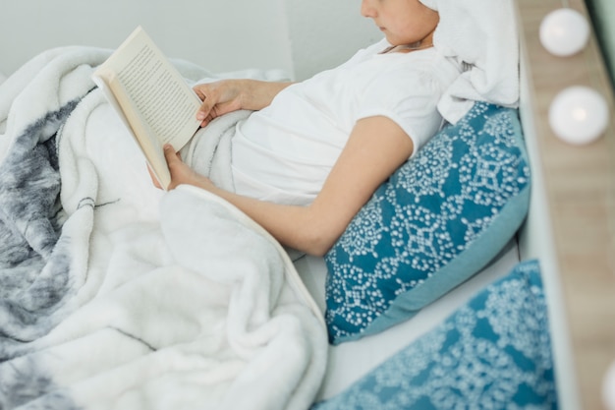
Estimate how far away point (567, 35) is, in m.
0.970
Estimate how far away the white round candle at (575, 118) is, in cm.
82.5
